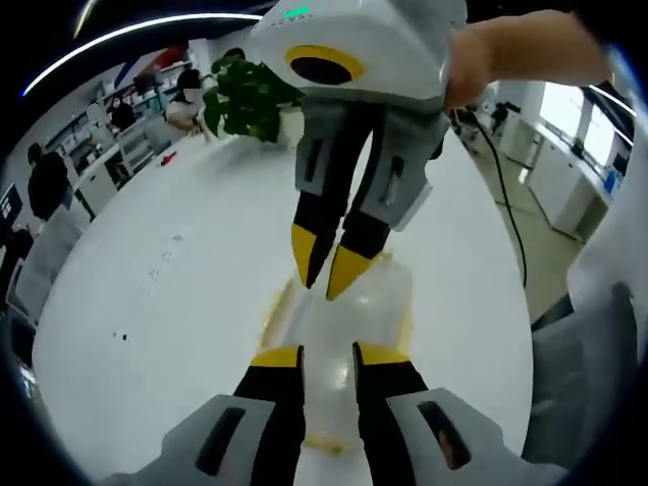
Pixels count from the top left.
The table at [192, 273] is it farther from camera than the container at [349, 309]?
yep
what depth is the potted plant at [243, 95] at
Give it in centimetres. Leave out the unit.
36.6
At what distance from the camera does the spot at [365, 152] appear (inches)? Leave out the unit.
19.7
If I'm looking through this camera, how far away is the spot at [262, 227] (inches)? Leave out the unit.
13.3
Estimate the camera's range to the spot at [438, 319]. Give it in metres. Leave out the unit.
0.224
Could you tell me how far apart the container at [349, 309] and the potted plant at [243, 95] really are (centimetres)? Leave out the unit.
46.4
